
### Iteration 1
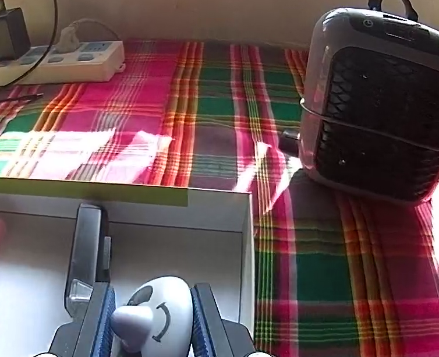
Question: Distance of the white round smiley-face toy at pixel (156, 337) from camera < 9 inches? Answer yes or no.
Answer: Yes

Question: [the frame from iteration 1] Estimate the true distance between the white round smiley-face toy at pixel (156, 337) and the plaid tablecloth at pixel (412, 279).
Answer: 7.5 inches

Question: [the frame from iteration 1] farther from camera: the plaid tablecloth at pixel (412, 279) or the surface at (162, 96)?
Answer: The surface at (162, 96)


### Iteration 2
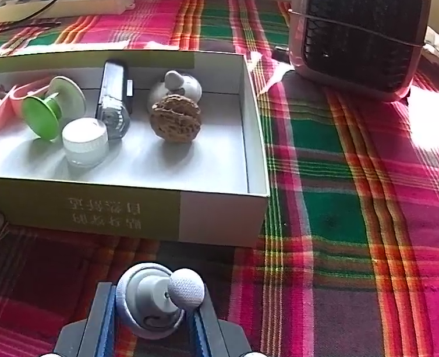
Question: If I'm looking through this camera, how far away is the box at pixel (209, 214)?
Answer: 6.1 inches

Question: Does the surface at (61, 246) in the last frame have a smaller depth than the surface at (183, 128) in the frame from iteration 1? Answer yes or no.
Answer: Yes

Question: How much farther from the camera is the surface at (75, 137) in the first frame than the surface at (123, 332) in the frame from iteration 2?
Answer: 6.6 inches


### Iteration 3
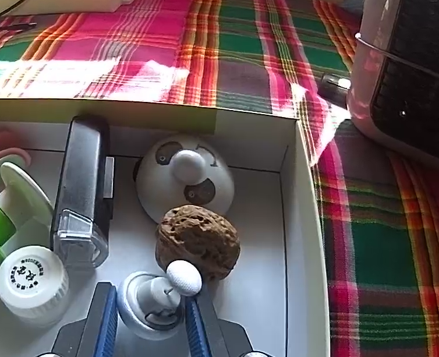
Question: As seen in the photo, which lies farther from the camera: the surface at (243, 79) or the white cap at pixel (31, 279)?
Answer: The surface at (243, 79)

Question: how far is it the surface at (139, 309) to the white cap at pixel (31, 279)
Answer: 1.6 inches

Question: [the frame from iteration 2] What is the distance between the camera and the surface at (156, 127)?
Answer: 8.4 inches

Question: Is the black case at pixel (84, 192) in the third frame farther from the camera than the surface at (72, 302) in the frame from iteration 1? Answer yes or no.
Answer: No

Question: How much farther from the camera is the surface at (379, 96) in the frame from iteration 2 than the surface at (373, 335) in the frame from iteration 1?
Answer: 4.3 inches

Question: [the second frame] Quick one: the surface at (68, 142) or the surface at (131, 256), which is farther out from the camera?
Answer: The surface at (68, 142)

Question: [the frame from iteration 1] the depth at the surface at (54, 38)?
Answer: 18.6 inches

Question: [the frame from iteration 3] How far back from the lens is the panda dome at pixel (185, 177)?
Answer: 5.7 inches

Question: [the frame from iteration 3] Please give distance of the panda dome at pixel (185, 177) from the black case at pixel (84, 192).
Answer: 1.6 inches

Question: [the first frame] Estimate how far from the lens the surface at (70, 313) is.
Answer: 6.5 inches

